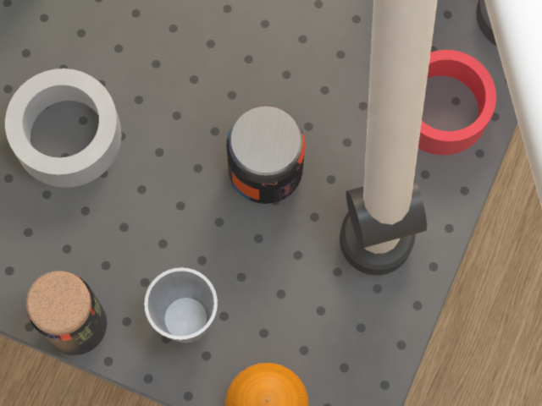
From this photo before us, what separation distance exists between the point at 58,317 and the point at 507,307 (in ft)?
3.60

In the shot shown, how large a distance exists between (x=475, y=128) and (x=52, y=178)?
0.42 m

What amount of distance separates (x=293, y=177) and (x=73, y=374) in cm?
92.1

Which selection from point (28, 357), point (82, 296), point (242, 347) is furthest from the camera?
point (28, 357)

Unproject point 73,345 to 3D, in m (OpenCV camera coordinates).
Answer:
(-0.185, 0.134, 1.273)

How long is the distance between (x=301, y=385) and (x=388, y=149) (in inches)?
11.59

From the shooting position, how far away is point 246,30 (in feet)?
4.67

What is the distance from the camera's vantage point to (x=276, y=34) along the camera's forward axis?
1.42 metres

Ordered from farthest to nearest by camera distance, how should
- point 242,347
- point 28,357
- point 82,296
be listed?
point 28,357
point 242,347
point 82,296

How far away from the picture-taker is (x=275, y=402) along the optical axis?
1.25 m

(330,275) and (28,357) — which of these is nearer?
(330,275)

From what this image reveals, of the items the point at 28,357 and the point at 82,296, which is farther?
the point at 28,357

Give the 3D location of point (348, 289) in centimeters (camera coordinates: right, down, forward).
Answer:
(7.7, 8.6, 135.3)

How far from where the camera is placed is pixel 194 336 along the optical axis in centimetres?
125.4

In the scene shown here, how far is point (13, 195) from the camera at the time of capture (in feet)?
4.51

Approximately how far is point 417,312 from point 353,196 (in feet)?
0.59

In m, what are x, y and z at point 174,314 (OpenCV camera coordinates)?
(-0.095, 0.110, 1.341)

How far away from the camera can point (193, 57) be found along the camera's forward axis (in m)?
1.41

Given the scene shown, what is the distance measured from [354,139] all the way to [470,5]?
194 millimetres

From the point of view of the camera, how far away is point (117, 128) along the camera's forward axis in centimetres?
135.6

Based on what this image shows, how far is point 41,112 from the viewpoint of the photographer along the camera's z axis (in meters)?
1.40

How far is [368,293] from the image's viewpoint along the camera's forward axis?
4.435 ft
